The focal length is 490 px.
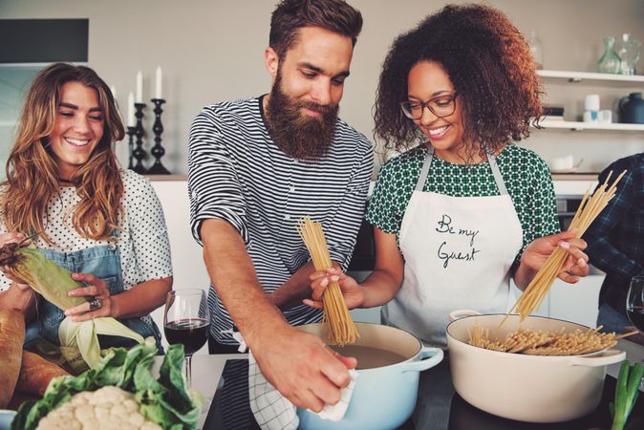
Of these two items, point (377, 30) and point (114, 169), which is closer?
point (114, 169)

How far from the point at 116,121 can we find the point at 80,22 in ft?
6.72

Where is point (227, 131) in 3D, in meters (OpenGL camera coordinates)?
(-0.24, 0.22, -1.29)

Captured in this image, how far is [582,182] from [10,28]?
12.3 ft

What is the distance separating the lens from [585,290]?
2.81m

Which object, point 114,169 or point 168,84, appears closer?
point 114,169

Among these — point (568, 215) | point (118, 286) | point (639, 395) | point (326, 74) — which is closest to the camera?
point (639, 395)

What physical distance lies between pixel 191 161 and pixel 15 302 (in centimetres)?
57

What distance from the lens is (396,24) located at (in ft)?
10.9

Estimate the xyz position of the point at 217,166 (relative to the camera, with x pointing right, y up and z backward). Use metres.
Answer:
(-0.24, 0.11, -1.12)

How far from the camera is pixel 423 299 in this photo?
136 cm

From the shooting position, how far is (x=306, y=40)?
124cm

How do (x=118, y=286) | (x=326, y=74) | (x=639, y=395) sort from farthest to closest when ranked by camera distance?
(x=118, y=286)
(x=326, y=74)
(x=639, y=395)

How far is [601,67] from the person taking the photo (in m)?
3.45

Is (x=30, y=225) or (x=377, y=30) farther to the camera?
(x=377, y=30)

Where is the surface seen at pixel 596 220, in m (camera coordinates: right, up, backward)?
(1.01, -0.02, -1.82)

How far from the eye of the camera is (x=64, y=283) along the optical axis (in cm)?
101

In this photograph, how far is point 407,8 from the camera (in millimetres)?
3328

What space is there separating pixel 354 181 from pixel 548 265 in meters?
0.65

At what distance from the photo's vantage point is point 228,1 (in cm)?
319

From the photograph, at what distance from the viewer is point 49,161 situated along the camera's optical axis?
1448 mm

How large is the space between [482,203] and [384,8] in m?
2.40

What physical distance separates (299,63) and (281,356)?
0.84m
